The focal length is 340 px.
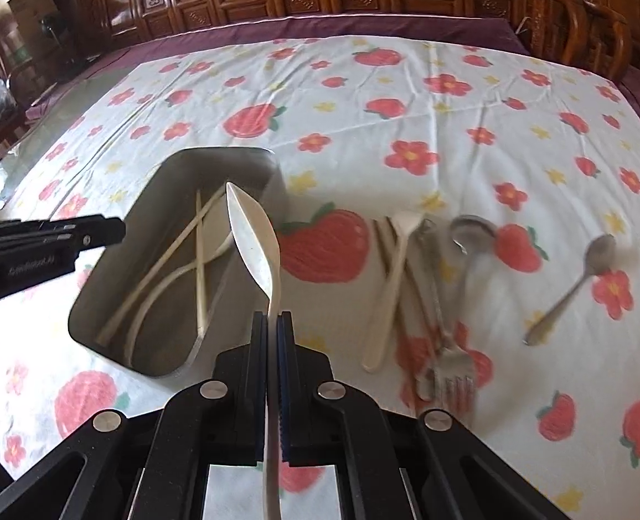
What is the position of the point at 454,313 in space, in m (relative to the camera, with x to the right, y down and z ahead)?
(0.100, 0.040, 0.235)

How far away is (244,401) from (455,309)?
20.0cm

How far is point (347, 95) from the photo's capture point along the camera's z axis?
417 millimetres

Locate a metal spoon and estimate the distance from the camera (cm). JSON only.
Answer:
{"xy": [470, 234], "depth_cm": 27.0}

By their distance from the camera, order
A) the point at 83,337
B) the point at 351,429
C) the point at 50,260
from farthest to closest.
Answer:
1. the point at 83,337
2. the point at 50,260
3. the point at 351,429

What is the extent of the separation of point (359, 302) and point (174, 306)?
0.495 feet

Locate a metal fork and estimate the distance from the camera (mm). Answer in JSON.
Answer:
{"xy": [450, 364], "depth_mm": 196}

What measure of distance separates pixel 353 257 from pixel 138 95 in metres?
0.563

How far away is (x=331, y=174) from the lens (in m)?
0.331

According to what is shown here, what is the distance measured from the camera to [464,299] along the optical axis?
0.240 metres

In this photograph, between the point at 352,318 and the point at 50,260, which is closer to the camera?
the point at 50,260

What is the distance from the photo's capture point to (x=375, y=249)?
10.83 inches

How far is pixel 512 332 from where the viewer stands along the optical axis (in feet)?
0.721

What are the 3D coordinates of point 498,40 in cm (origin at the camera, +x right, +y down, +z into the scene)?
(54.6, -61.0, 73.8)

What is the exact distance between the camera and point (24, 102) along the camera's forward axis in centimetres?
106.7

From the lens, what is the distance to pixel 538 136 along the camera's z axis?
33.5 cm

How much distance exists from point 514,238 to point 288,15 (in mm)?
1243

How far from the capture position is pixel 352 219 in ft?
0.970

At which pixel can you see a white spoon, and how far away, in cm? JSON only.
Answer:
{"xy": [254, 232], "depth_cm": 14.4}

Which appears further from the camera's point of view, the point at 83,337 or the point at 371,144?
the point at 371,144
